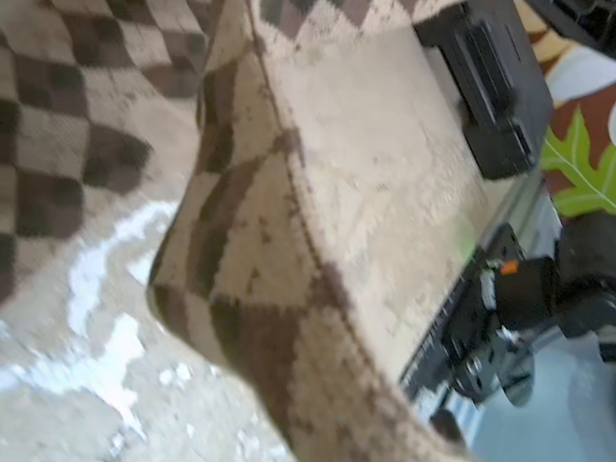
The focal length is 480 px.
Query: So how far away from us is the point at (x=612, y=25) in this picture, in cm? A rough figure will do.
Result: 19 centimeters
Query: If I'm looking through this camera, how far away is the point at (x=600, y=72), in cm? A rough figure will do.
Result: 56 centimeters
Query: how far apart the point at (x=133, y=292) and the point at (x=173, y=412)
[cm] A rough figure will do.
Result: 5 centimeters
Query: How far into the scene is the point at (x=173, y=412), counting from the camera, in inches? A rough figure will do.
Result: 9 inches
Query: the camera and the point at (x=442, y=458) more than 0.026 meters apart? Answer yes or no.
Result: yes
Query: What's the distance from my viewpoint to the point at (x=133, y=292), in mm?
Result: 233 millimeters
